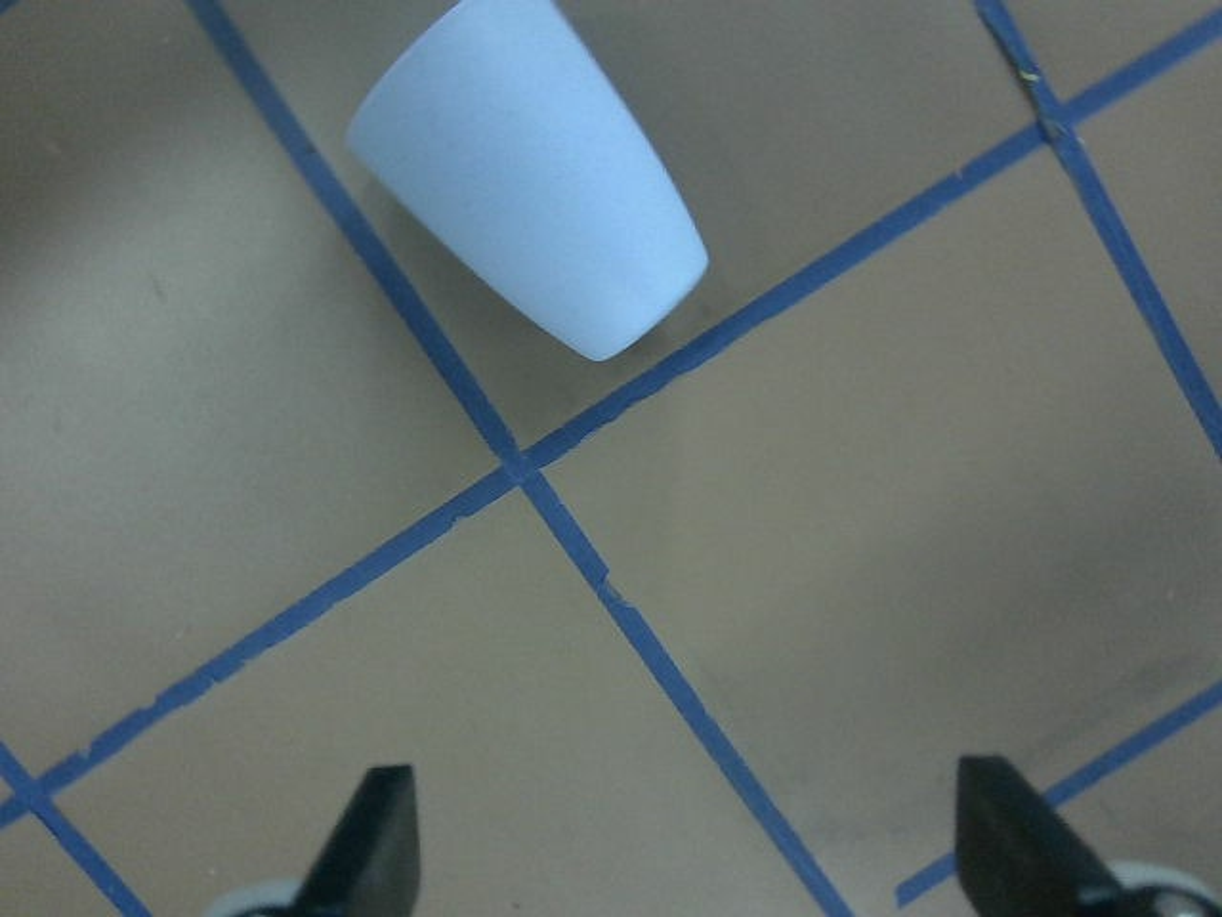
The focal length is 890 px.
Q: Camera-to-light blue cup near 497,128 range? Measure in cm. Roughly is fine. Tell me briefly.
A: Around 26 centimetres.
